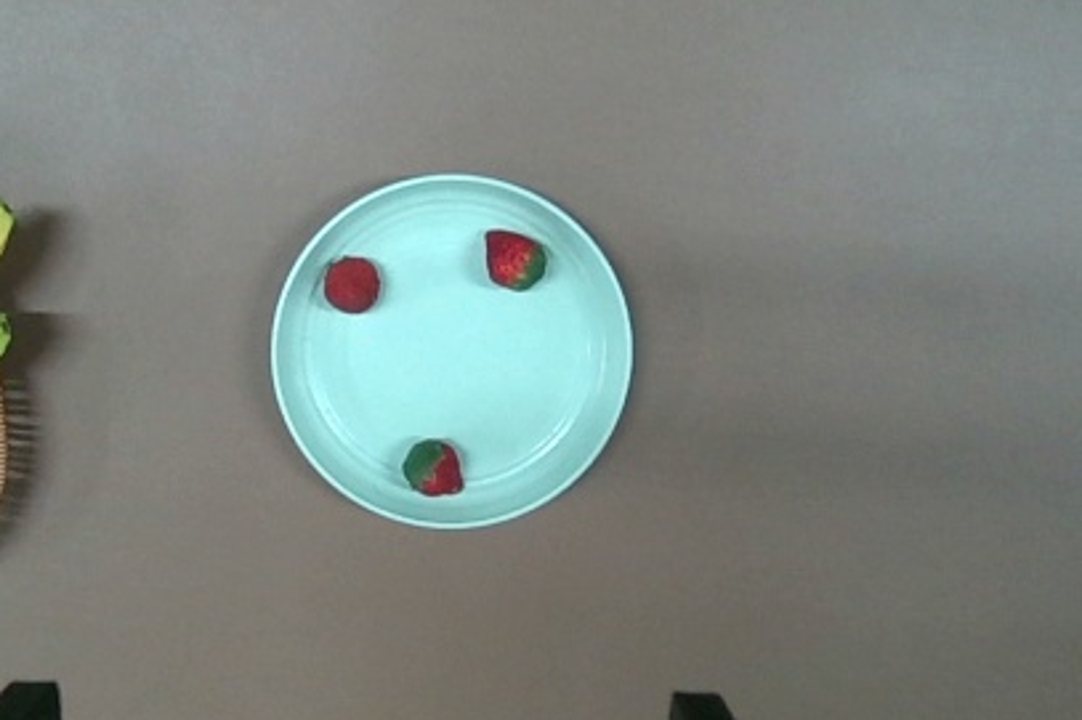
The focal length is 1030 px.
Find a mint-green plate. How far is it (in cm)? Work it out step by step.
Pixel: (509, 375)
Endpoints: (272, 352), (631, 352)
Size in pixels = 631 − 272 = 359 px
Actual size ≈ 19.8 cm
Depth = focal length × actual size / size in pixels = 1030 × 19.8 / 359 = 56.8 cm
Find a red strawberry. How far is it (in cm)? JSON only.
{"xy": [354, 282], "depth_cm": 55.9}
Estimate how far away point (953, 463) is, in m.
0.605
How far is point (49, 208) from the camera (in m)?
0.577
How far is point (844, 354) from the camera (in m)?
0.592
